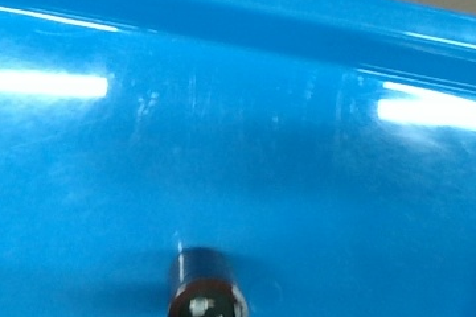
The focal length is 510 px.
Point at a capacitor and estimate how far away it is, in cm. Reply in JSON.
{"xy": [206, 315], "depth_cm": 18.8}
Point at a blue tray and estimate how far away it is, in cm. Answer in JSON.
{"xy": [36, 111], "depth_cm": 21.9}
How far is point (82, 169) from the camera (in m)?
0.224
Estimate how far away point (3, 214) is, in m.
0.224
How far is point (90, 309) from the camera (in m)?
0.233
